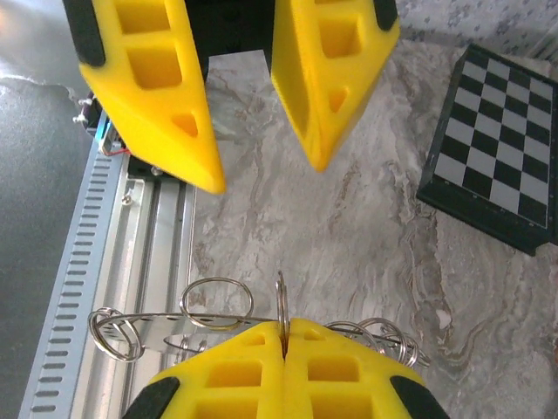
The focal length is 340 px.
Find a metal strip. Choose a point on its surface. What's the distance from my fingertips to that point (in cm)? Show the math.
Where the fingertips would meet: pixel (283, 339), depth ≈ 9.3 cm
Metal strip: pixel (53, 377), depth ≈ 30.1 cm
Ahead = object depth - fingertip depth = 30.1 - 9.3 = 20.8 cm
Right of the fingertips ≈ -20.4 cm
Down from the fingertips ≈ 11.4 cm
Distance = √(ahead² + right² + down²) = √(20.8² + (-20.4)² + 11.4²) = 31.3 cm
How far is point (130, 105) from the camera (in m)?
0.076
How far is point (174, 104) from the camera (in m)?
0.077
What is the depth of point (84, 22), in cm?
7.5
